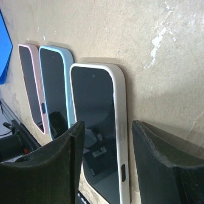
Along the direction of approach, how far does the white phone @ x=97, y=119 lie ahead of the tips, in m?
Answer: ~0.018 metres
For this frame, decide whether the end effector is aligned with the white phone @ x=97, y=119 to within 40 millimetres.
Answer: yes
